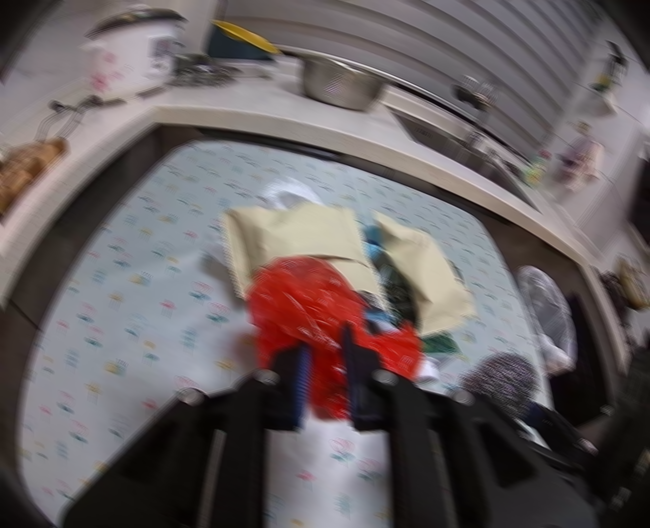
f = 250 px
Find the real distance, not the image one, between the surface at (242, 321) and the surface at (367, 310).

111mm

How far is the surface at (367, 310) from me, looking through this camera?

205mm

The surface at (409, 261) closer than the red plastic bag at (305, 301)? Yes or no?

no

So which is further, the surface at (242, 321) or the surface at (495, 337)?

the surface at (495, 337)

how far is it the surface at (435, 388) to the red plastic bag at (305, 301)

188mm

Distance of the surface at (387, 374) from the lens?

79mm

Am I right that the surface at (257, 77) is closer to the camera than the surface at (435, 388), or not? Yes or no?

no

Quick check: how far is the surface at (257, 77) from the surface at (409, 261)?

751mm

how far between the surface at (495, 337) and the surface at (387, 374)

302mm

